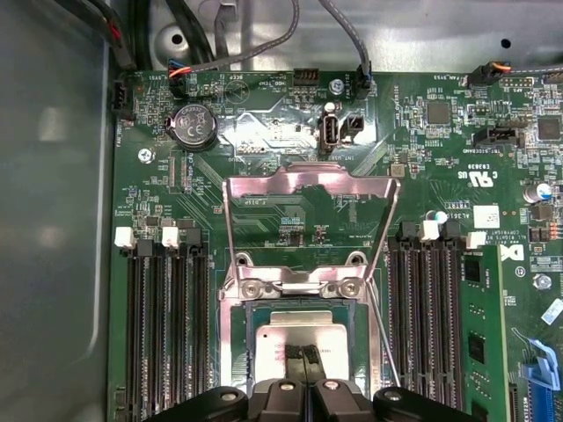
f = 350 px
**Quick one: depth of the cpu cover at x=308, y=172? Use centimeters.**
About 11.3 cm

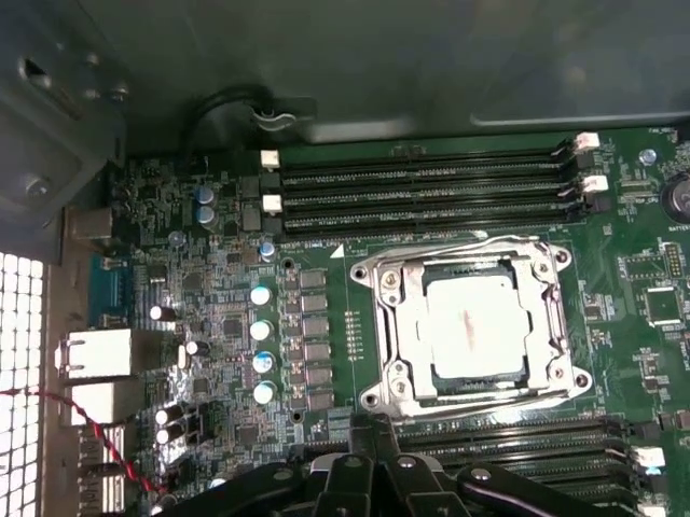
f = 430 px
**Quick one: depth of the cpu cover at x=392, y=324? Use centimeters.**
About 18.6 cm

